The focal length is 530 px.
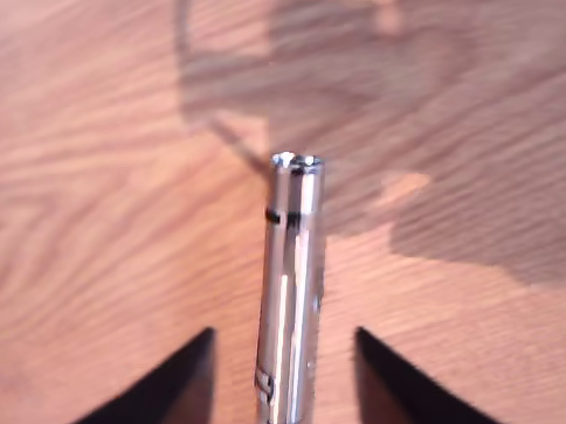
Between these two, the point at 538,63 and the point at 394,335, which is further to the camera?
the point at 394,335

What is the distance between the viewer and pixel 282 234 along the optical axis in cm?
15.7

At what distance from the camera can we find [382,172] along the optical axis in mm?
160

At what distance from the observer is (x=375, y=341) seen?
0.122 m

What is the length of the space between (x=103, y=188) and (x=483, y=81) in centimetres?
12.5

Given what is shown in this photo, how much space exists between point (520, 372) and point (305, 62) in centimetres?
11.7

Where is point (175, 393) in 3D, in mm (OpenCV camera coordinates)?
(-19, 33, 95)

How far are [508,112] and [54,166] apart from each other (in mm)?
147

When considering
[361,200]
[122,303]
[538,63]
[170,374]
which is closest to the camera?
[170,374]

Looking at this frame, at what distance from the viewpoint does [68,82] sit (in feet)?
0.576

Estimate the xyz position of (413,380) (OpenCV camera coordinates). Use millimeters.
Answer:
(25, 32, 101)

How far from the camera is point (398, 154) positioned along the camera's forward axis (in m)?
0.157

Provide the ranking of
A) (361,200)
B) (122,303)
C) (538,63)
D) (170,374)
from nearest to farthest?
(170,374) < (538,63) < (361,200) < (122,303)

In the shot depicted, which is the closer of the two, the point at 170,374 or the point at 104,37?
the point at 170,374

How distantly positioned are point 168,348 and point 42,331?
54 mm

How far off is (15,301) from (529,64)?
19.6 cm

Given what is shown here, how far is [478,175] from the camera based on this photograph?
0.154 meters

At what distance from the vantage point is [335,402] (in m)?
0.187

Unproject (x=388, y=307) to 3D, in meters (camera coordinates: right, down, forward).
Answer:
(0.034, 0.031, 0.171)

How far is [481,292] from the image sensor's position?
163mm

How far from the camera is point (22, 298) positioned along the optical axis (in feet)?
0.676

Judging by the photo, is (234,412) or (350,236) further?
(234,412)
